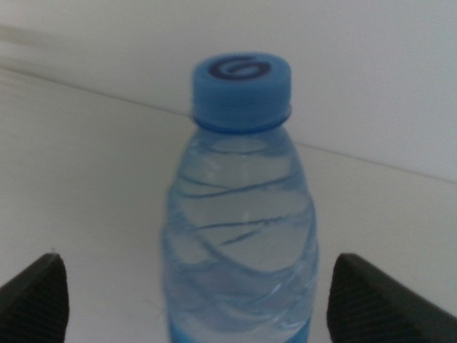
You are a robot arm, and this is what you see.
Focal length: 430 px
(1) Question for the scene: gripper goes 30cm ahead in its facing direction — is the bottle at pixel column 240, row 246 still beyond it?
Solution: nope
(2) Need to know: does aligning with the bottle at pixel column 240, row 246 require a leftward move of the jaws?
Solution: nope
